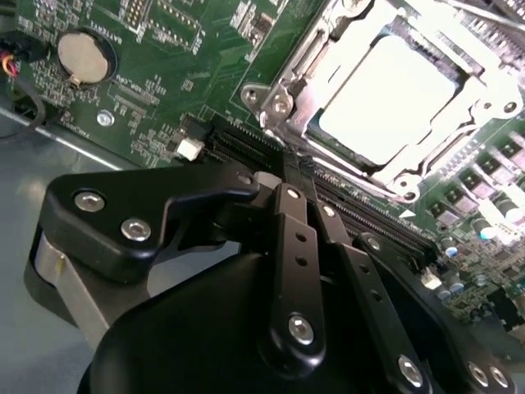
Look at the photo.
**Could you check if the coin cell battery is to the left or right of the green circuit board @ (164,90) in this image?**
left

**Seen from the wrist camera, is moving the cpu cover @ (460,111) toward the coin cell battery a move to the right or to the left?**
left

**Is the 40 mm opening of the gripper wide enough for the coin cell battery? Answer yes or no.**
Yes.

